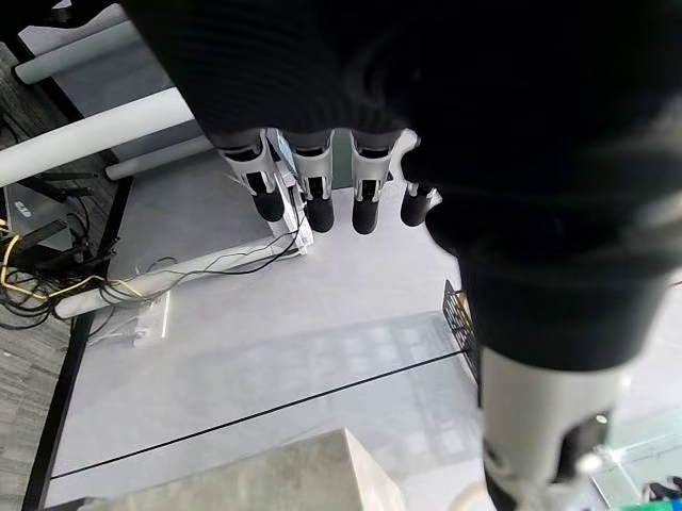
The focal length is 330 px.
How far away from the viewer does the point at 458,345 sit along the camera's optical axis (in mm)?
706

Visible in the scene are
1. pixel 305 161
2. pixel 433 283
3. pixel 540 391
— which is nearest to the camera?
pixel 540 391

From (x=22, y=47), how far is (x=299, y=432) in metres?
1.362

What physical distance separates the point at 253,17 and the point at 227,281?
2.890ft

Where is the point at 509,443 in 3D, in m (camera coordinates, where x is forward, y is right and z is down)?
(0.068, 0.033, 0.034)

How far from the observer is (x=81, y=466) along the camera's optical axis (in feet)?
2.153

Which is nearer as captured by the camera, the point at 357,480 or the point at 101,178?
the point at 357,480

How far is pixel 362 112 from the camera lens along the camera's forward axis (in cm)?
6.6

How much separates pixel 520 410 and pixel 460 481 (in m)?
0.625

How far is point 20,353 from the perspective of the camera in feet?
2.480

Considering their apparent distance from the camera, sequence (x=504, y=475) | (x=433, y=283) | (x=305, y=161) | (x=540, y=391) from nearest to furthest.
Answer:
(x=540, y=391) → (x=504, y=475) → (x=305, y=161) → (x=433, y=283)

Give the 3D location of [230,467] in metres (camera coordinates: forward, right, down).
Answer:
(0.201, -0.070, 0.115)

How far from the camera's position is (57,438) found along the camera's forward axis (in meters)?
0.695

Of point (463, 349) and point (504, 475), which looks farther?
point (463, 349)

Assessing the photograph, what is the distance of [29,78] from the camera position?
3.321 ft

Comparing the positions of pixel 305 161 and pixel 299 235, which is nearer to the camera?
pixel 305 161

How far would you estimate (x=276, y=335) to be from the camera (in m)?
0.770

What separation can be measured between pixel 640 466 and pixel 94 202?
1.459 meters

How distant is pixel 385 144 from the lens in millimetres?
117

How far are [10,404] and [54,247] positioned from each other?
0.365 meters

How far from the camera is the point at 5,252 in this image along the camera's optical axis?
769 mm

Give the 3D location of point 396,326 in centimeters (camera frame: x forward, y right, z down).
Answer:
(75.1, 11.0, 11.4)
